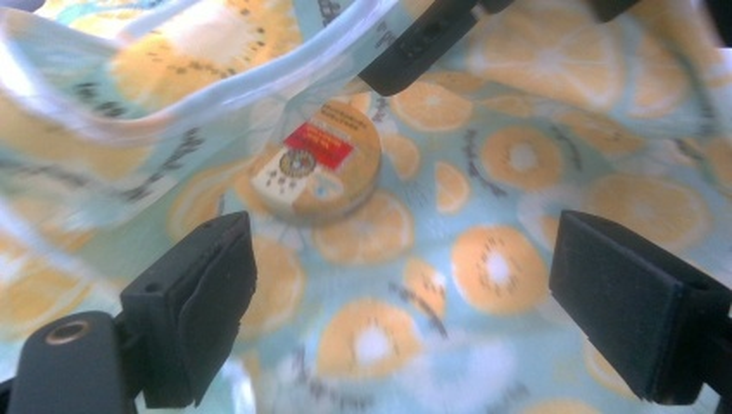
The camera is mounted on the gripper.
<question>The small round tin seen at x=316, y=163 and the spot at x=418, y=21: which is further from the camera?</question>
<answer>the small round tin seen at x=316, y=163</answer>
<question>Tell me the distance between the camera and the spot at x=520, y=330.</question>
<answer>0.168 m</answer>
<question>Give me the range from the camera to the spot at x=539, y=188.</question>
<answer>0.202 m</answer>
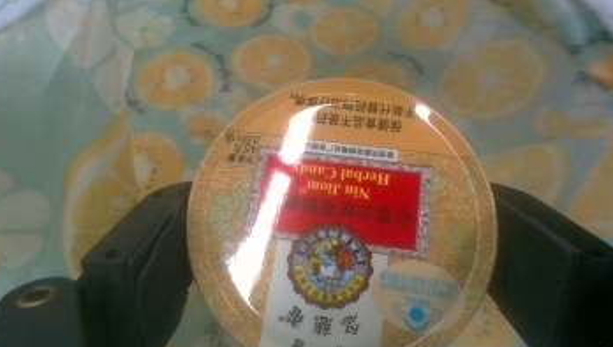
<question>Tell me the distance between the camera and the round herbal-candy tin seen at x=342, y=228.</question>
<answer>0.076 m</answer>
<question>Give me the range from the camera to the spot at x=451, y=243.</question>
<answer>0.075 m</answer>
